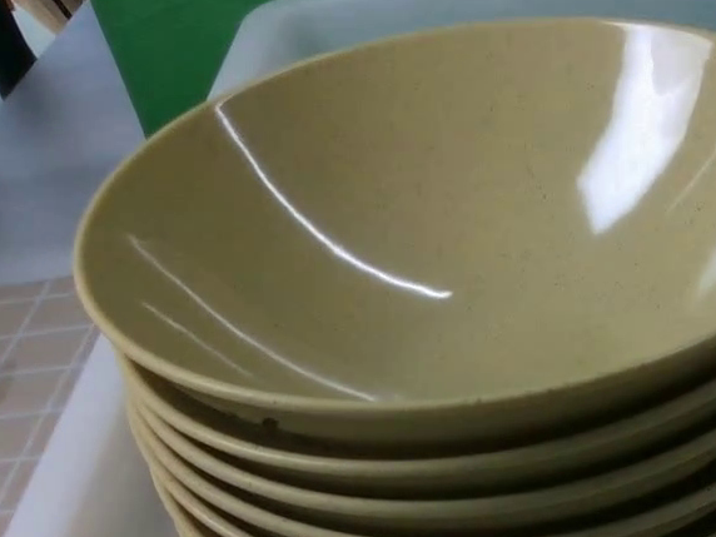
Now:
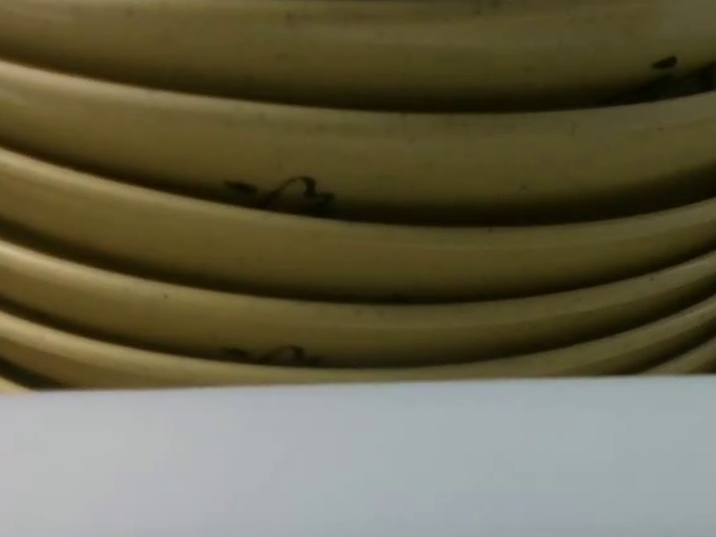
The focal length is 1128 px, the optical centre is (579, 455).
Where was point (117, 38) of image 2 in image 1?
[390, 521]
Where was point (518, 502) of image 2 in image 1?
out of view
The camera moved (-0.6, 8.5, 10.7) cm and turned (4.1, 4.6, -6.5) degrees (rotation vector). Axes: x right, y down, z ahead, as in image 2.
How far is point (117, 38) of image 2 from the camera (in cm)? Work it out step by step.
Match in image 1: (390, 521)
Lens distortion: small
Corrected for the turn = (390, 521) rotated by (-4.1, -4.6, 6.5) degrees = (283, 577)
Parallax in y = 577 − 38 = 539 px
Pixels from centre = 577 − 455 = 122 px
Depth = (focal length × move down − pixels from centre × move ahead) ÷ parallax = (1128 × 8.5 − 122 × 10.7) ÷ 539 = (9588 − 1305.4) ÷ 539 = 8282.6 ÷ 539 = 15.4 cm
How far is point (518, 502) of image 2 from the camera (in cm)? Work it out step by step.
Match in image 1: out of view, so can't triangulate
Estimated depth ≈ 11.7 cm
